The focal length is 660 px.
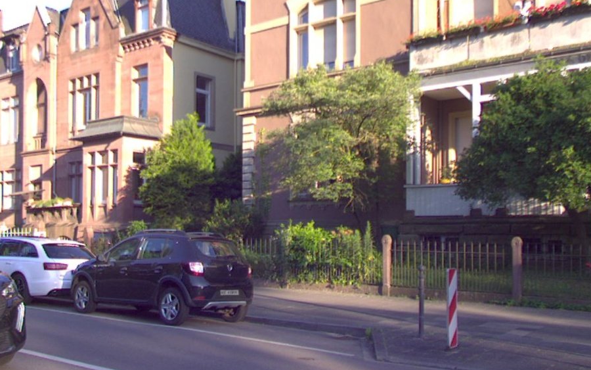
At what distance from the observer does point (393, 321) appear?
38.4 ft

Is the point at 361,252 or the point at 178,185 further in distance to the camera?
the point at 178,185

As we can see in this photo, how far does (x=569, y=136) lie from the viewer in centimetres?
1308

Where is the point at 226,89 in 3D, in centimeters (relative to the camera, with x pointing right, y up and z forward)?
(-346, 452, 3228)

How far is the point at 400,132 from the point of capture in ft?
59.5

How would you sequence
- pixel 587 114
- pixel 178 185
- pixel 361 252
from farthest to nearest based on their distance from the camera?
1. pixel 178 185
2. pixel 361 252
3. pixel 587 114

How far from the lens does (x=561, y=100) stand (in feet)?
46.0

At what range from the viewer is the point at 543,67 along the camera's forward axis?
14855mm

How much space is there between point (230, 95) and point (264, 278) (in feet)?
56.0

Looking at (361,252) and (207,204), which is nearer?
(361,252)

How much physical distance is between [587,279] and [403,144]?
17.9ft

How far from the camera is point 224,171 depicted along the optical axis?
90.3ft

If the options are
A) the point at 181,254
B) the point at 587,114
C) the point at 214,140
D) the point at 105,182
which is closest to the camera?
the point at 181,254

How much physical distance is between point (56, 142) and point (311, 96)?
2024 centimetres

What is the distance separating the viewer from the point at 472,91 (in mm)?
19619

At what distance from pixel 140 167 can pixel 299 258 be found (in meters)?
13.4

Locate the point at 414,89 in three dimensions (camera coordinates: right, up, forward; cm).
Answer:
(284, 225, 1641)

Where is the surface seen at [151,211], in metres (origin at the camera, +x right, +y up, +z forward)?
(-5.51, -0.99, 24.53)

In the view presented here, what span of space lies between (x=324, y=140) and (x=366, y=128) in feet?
9.66

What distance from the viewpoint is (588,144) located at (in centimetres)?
1273

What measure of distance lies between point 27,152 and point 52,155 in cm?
237

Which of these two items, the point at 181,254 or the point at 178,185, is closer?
the point at 181,254

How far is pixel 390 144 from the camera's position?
19601 mm
